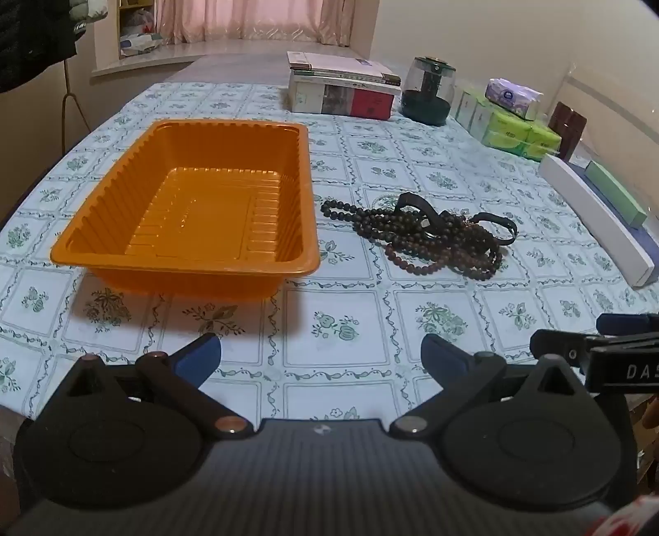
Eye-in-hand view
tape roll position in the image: can't see any tape roll
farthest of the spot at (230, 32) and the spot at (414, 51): the spot at (230, 32)
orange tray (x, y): (304, 173)
